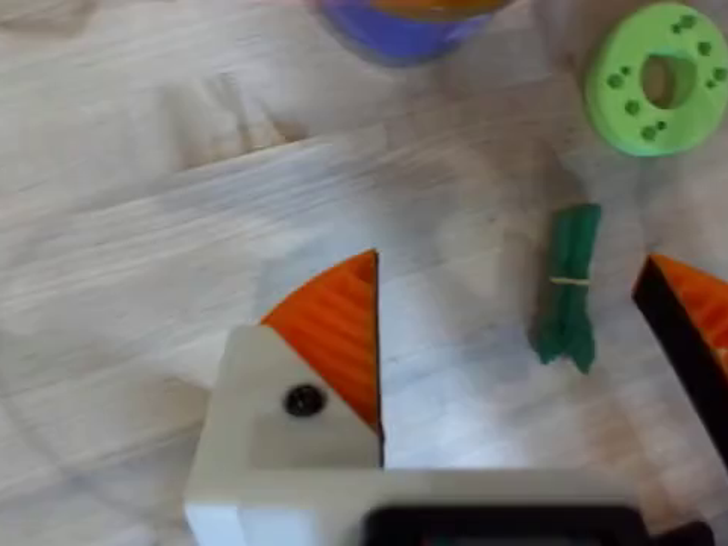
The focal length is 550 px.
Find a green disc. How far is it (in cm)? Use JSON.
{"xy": [666, 37], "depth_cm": 34.9}
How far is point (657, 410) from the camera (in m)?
0.365
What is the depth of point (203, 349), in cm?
31.5
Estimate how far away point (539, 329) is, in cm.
35.1
